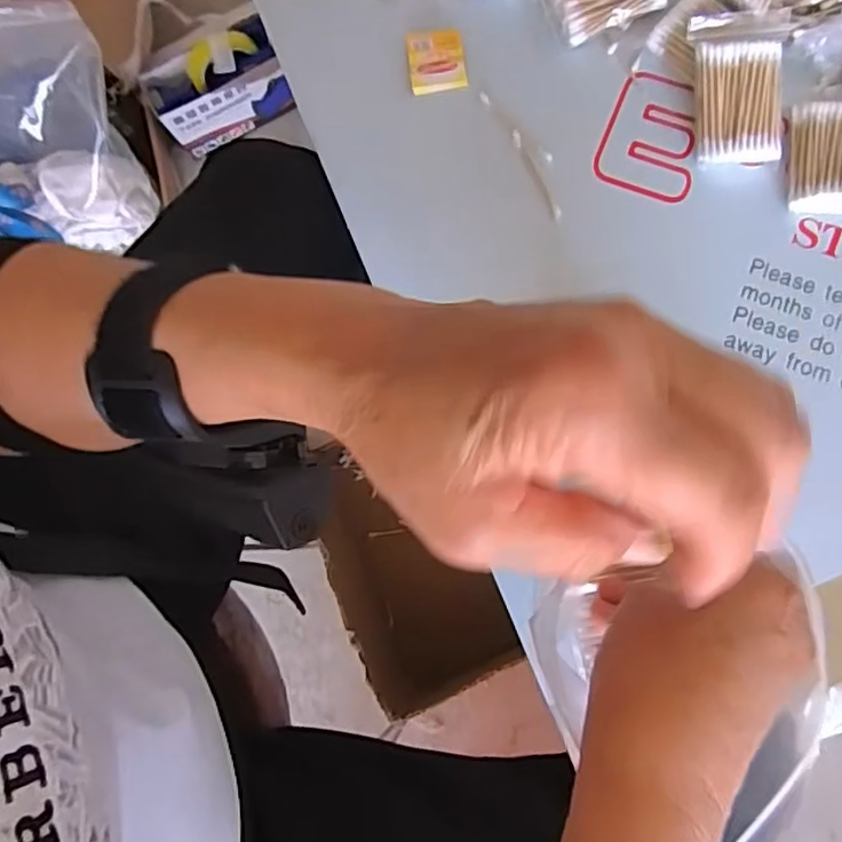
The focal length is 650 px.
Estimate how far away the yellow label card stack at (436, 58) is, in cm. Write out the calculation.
Opposite edges: (431, 30), (440, 92)
Real span ≈ 4.7 cm
Span in pixels = √((440 − 431)² + (92 − 30)²) = 63 px
Distance from the camera = focal length × real span ÷ span in pixels = 650 × 4.7 ÷ 63 = 48.5 cm
